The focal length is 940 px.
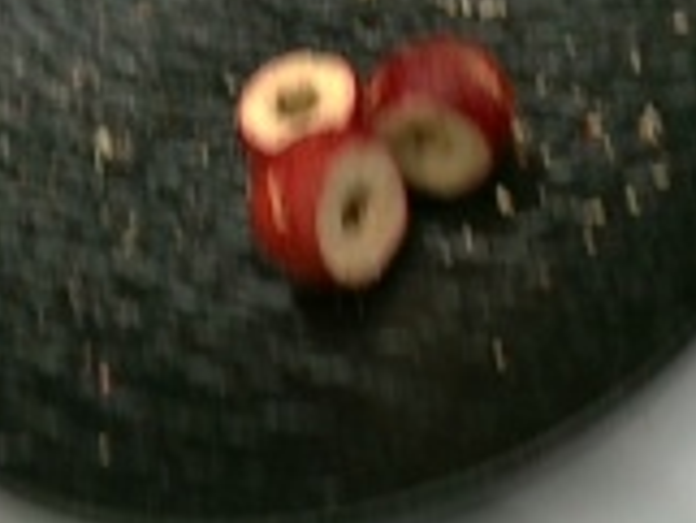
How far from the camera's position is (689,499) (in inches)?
6.40

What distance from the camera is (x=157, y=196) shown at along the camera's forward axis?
8.60 inches

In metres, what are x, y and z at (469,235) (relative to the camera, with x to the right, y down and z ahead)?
(0.024, -0.005, 0.192)

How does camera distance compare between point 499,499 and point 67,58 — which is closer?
point 499,499

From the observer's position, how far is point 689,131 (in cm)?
18.7

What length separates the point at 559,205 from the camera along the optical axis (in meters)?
0.190

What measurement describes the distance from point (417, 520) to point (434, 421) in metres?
0.022

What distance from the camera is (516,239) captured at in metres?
0.187

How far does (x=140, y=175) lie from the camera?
0.224 meters

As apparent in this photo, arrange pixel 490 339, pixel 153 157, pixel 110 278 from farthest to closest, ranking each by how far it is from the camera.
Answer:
1. pixel 153 157
2. pixel 110 278
3. pixel 490 339

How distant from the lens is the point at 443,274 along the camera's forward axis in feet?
0.613

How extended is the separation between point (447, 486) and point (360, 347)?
3.7 centimetres

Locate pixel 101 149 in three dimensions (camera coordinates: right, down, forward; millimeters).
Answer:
(-61, -28, 231)

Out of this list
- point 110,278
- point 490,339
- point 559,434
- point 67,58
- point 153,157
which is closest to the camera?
point 559,434

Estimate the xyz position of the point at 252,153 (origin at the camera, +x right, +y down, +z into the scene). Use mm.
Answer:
(-21, -23, 202)

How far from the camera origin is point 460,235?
193 mm

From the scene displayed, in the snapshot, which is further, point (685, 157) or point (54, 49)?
point (54, 49)

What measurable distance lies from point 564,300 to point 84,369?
3.69 inches

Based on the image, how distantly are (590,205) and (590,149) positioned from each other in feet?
0.051

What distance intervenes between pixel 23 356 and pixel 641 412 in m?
0.121

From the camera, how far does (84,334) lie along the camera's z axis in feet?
0.632

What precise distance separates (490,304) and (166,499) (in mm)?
68
